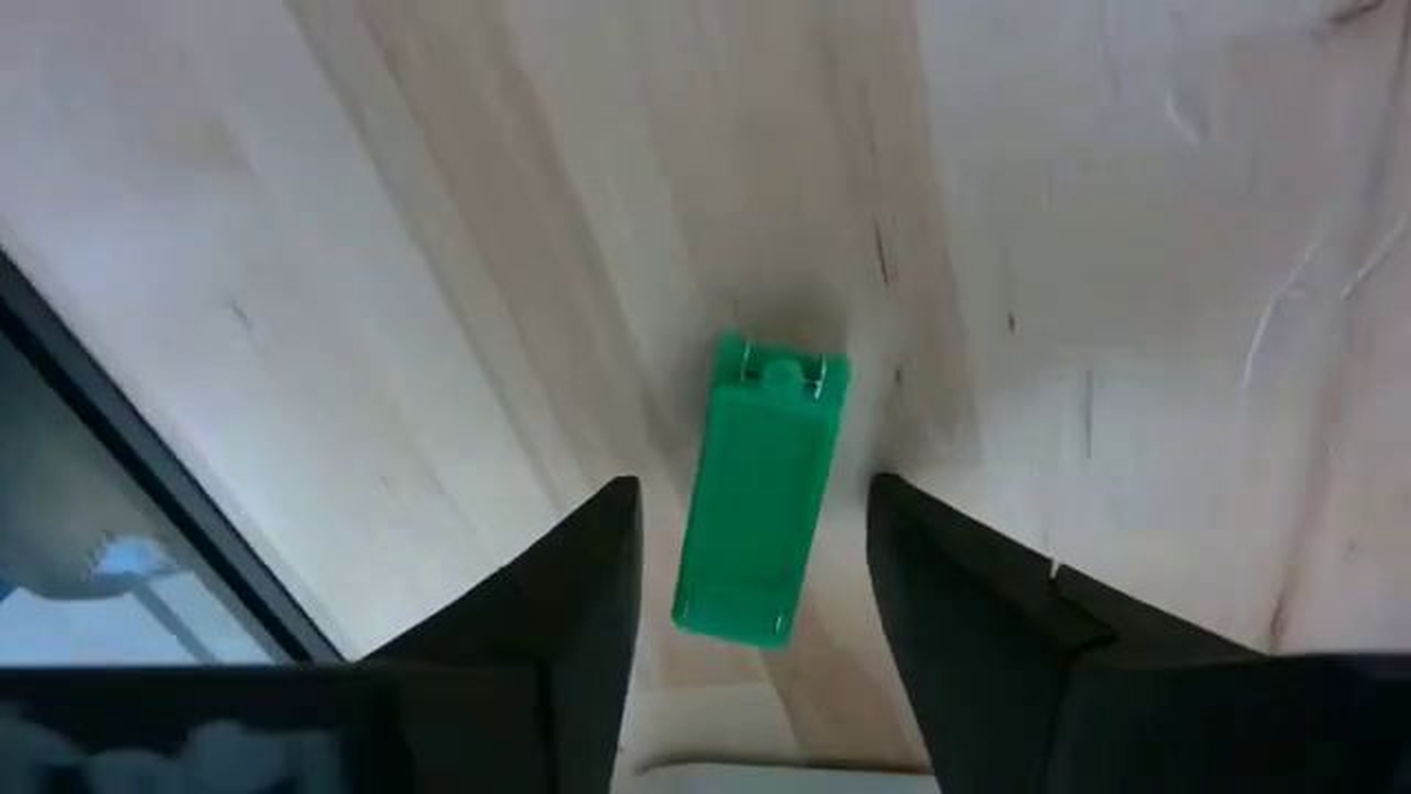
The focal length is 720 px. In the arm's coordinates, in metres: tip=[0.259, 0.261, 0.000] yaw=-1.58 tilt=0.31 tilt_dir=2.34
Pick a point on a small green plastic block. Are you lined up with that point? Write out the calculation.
Small green plastic block: at (777, 387)
Where the gripper would land: (770, 515)
Error right in the image: about 0.001 m
Error up in the image: about 0.027 m
Image right, in the arm's axes = (cos(yaw), sin(yaw)) = (cos(-1.58), sin(-1.58)) = (-0.009, -1.000)
Image up, in the arm's axes = (-sin(yaw), cos(yaw)) = (1.000, -0.009)
Move = error right * image right + error up * image up = 0.001 * (-0.009, -1.000) + 0.027 * (1.000, -0.009) = (0.027, -0.001) m
Goal = tip + move = (0.259, 0.261) + (0.027, -0.001) = (0.286, 0.260) m
Length of the move = sqrt(0.027^2 + (-0.001)^2) = 0.027 m
Lined up (within 0.02 m)? 0.027 >= 0.02, so no
